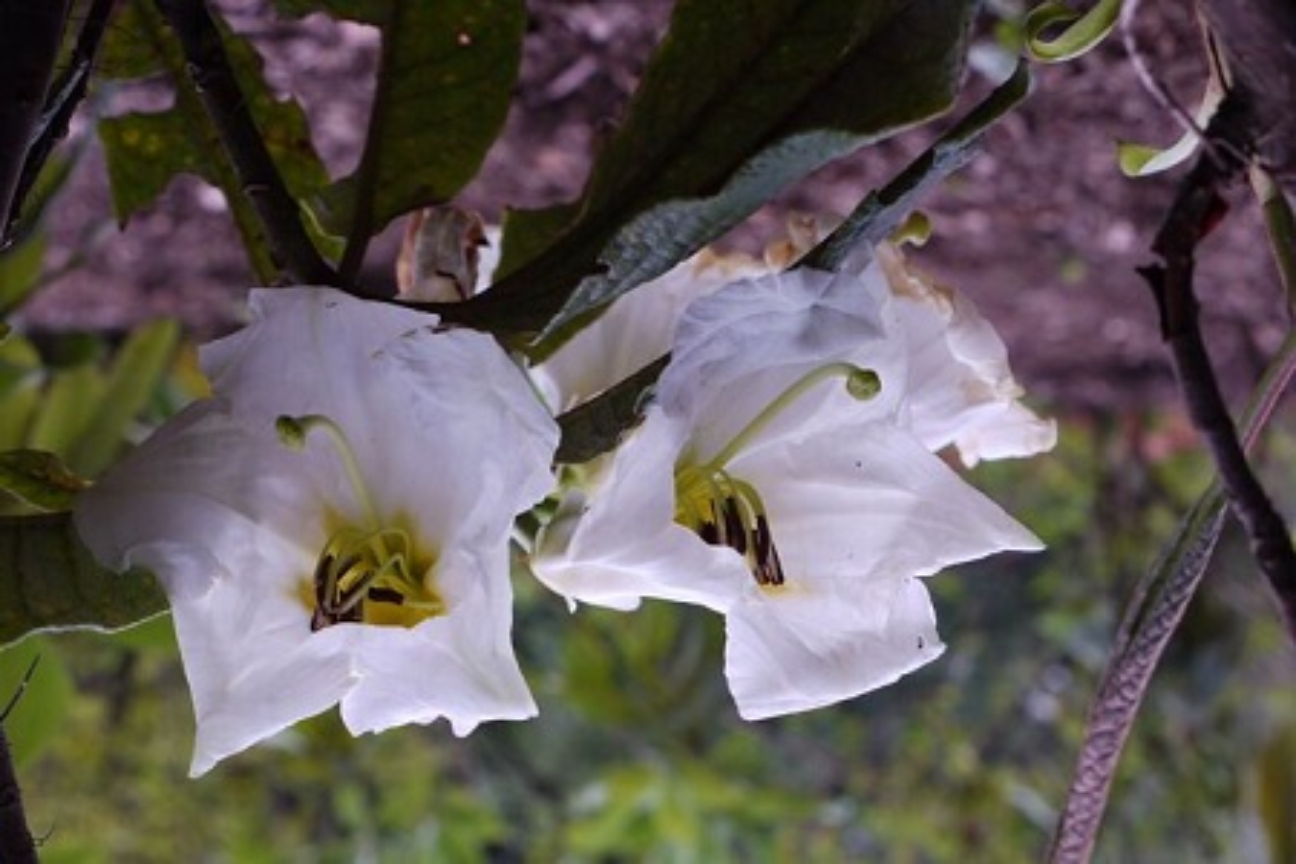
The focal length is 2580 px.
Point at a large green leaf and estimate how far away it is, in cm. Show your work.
Location: (828, 254)
Edge pixels: (557, 456), (1029, 87)
Span in pixels = √((1029 - 557)² + (456 - 87)²) = 599 px
Physical span ≈ 12.4 cm
Distance from the camera = focal length × physical span / span in pixels = 2580 × 12.4 / 599 = 53.4 cm
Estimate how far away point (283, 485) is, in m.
0.54
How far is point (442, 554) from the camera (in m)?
0.55
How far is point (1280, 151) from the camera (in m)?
0.53
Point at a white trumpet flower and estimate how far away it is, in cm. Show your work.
Location: (335, 519)
Edge pixels: (208, 767), (398, 312)
Span in pixels = √((398 - 208)² + (767 - 312)²) = 493 px
Physical span ≈ 10.3 cm
Distance from the camera = focal length × physical span / span in pixels = 2580 × 10.3 / 493 = 53.9 cm
